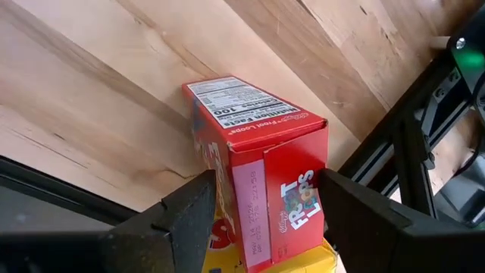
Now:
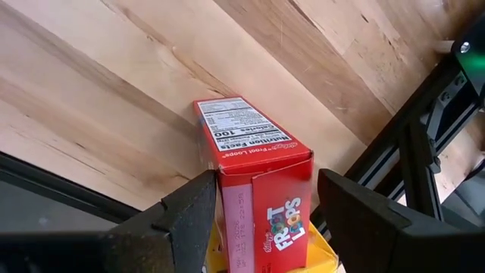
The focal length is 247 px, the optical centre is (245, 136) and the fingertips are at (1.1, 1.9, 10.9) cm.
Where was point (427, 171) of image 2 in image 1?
[421, 168]
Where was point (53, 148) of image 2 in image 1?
[28, 139]
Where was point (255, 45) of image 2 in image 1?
[250, 32]
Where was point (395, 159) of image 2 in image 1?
[389, 155]
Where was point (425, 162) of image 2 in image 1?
[420, 158]
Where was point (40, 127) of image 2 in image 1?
[14, 116]
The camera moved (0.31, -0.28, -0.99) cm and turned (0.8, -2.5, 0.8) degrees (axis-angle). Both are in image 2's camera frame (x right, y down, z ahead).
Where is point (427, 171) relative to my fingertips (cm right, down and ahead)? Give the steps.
Same point in image 1: (421, 168)
Lens distortion: small
Without the rotation = (421, 168) rotated by (-0.8, 2.5, -0.8) degrees = (439, 170)
Shift in x = 439 - 427 = 12 px
Pixels from centre = 439 - 245 = 194 px
Depth = (focal length × move right - pixels from centre × move ahead) / shift = (247 × 0.31 - 194 × (-0.99)) / 12 = (76.57 - (-192.06)) / 12 = 268.63 / 12 = 22.4 cm
Right of the camera = (x - centre x) × depth / focal length = (427 - 245) × 22.4 / 247 = 16.5 cm
Down from the camera = (y - centre y) × depth / focal length = (171 - 136) × 22.4 / 247 = 3.2 cm
From the fingertips = (right, down, depth) - fingertips = (16.5, 3.2, 22.4) - (1.1, 1.9, 10.9) = (15.4, 1.3, 11.5) cm
Would closing now pinch that exact spot? no
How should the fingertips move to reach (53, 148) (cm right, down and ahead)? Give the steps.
Same point in image 1: (28, 139)
Lens distortion: small
Without the rotation = (28, 139) rotated by (-0.8, 2.5, -0.8) degrees = (46, 145)
Shift in x = 46 - 53 = -7 px, too small to triangulate
Depth ≈ 18.5 cm
Right of the camera ≈ -14.6 cm
Down from the camera ≈ 0.9 cm
From the fingertips = (right, down, depth) - fingertips = (-14.6, 0.9, 18.5) - (1.1, 1.9, 10.9) = (-15.7, -1.0, 7.6) cm
Would closing now pinch that exact spot? no
